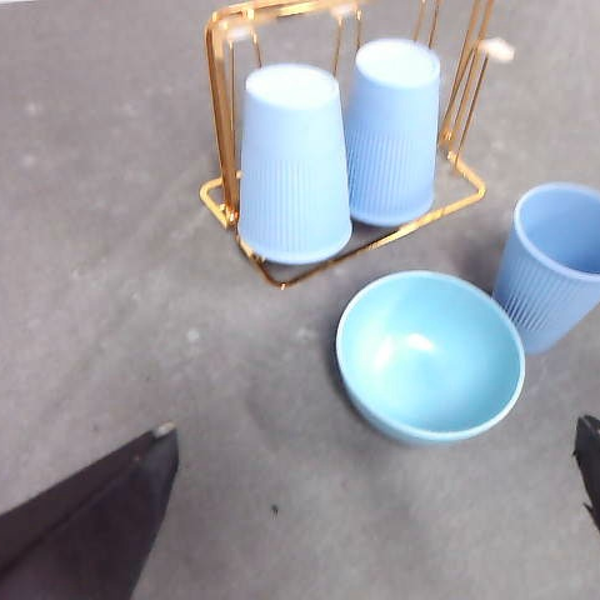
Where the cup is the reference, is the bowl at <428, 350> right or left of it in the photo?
right
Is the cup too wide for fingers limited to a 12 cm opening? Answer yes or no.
no
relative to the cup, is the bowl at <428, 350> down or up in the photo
down
